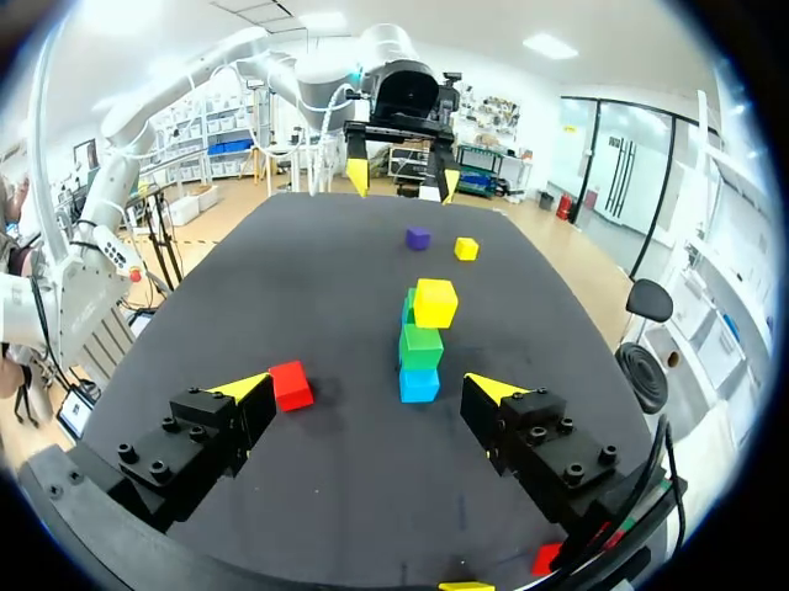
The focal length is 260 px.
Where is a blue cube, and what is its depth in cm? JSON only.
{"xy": [421, 384], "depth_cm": 20.8}
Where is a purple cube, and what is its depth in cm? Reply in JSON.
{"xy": [417, 237], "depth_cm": 43.9}
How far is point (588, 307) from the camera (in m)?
1.581
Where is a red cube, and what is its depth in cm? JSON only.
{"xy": [291, 387], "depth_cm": 19.2}
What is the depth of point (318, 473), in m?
0.160
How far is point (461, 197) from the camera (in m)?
3.405
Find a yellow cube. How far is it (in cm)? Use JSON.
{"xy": [437, 302], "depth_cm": 20.3}
